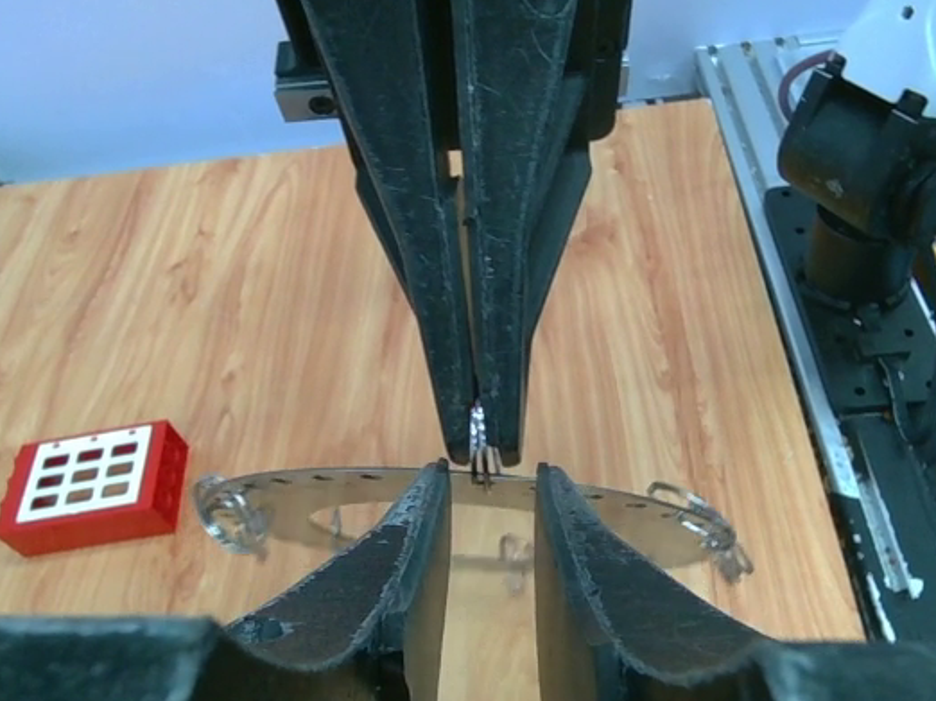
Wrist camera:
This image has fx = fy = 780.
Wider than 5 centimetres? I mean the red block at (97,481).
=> Yes
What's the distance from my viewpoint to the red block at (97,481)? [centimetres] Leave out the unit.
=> 45.4
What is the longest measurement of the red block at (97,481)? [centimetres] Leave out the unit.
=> 10.3
